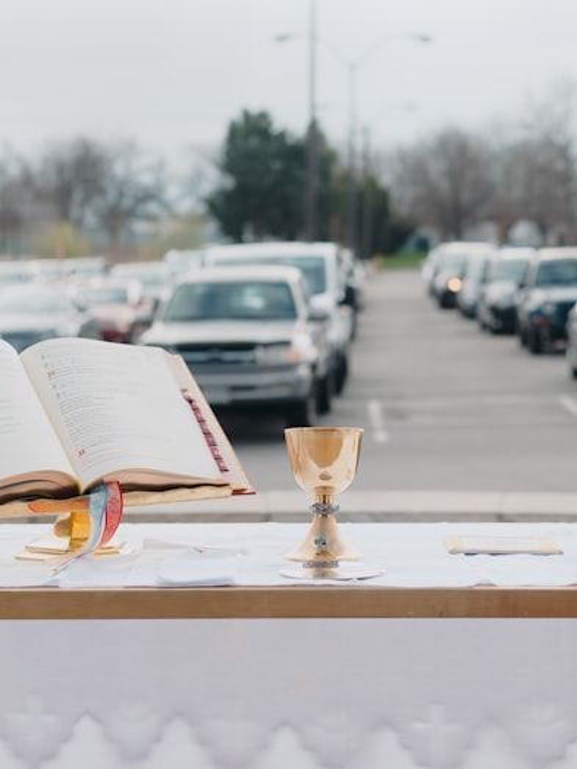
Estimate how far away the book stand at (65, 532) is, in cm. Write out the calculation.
Endpoints: (16, 557), (127, 544)
True size ≈ 26.5 cm
Size in pixels = √((127 − 16)² + (557 − 544)²) = 112 px
Focal length ≈ 1650 px
Distance = focal length × true size / size in pixels = 1650 × 26.5 / 112 = 390.4 cm
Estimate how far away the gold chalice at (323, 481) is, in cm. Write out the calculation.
Endpoints: (329, 427), (329, 580)
True size ≈ 34.5 cm
Size in pixels = 580 − 427 = 153 px
Distance = focal length × true size / size in pixels = 1650 × 34.5 / 153 = 372.1 cm
